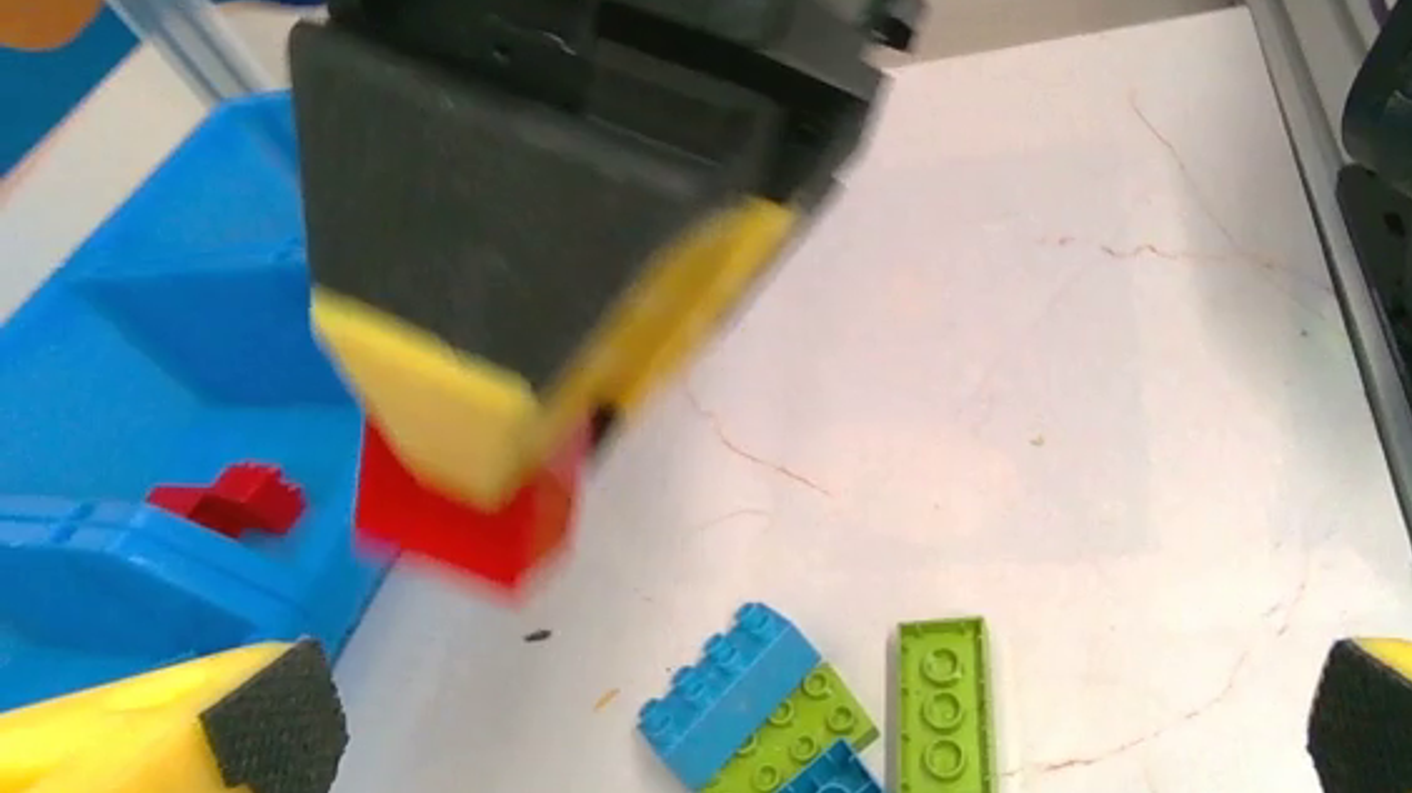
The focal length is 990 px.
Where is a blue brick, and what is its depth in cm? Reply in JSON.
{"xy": [754, 664], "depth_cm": 34.3}
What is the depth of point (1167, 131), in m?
0.515
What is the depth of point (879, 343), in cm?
47.1
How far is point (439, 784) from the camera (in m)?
0.381
